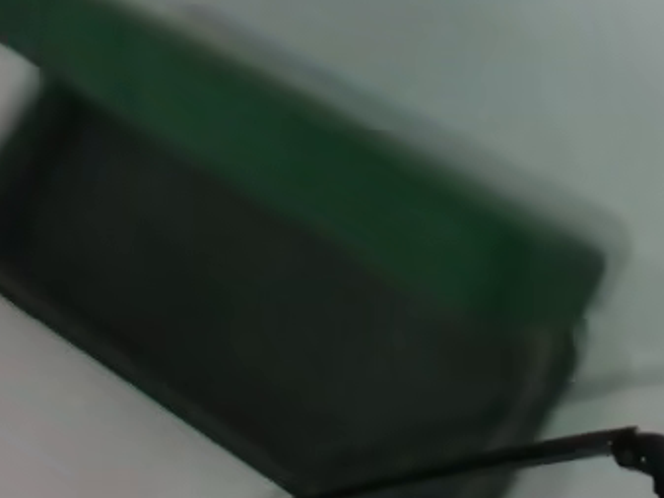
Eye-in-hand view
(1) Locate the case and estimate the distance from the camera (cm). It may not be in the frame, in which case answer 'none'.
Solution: (280, 284), 31.9 cm
